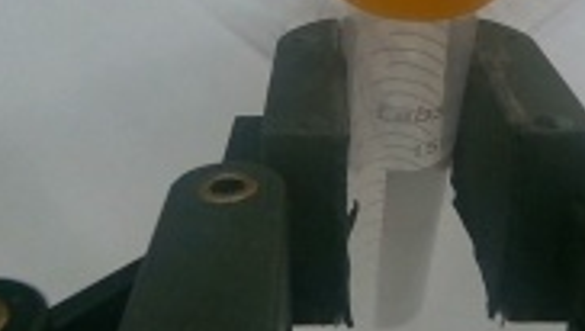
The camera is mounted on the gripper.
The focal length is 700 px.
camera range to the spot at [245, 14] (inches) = 11.7
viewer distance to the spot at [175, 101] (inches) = 10.6
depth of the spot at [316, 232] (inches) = 3.1
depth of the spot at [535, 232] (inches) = 3.1
